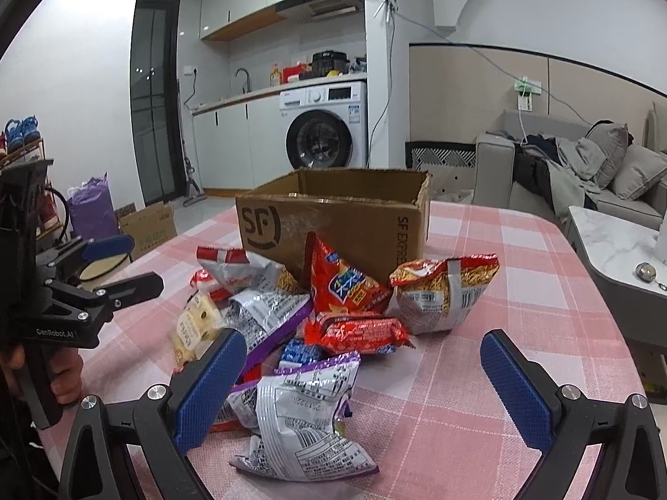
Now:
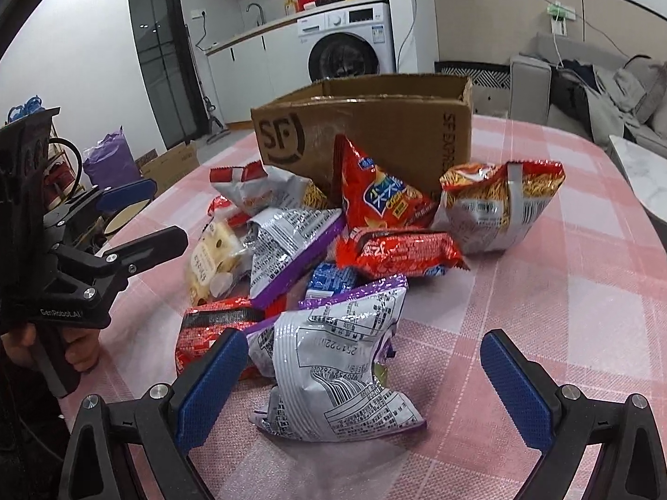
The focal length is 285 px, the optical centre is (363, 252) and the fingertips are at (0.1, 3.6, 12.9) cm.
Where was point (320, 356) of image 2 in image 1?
[292, 410]
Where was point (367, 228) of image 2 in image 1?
[330, 313]
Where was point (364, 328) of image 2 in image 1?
[326, 390]
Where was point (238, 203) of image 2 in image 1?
[220, 280]
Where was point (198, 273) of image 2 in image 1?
[183, 338]
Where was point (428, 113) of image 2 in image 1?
[385, 216]
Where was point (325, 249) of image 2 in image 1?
[295, 328]
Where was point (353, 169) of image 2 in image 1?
[321, 263]
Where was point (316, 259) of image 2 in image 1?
[288, 336]
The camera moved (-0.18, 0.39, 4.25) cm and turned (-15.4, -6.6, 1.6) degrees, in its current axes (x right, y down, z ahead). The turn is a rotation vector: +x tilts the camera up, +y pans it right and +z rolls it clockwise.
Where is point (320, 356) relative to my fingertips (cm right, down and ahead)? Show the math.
Same point in image 1: (292, 410)
Lens distortion: too large to triangulate
Estimated depth ≈ 11.6 cm
Right of the camera ≈ -1.9 cm
Down from the camera ≈ 4.5 cm
Offset = (right, down, depth) − fingertips = (-1.9, 4.5, 11.6) − (0.1, 3.6, 12.9) = (-2.0, 0.9, -1.3) cm
Between the fingers? yes
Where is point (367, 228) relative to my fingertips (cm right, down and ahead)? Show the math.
Same point in image 1: (330, 313)
Lens distortion: small
With the camera's turn undone = (330, 313) rotated by (15.4, 6.6, -1.6) degrees = (364, 236)
Parallax in y = 236 − 228 = 8 px, too small to triangulate
Estimated depth ≈ 20.1 cm
Right of the camera = (x − centre x) × depth / focal length = (367 − 363) × 20.1 / 285 = 0.3 cm
Down from the camera = (y − centre y) × depth / focal length = (228 − 252) × 20.1 / 285 = -1.7 cm
Offset = (right, down, depth) − fingertips = (0.3, -1.7, 20.1) − (0.1, 3.6, 12.9) = (0.2, -5.3, 7.2) cm
Between the fingers? no
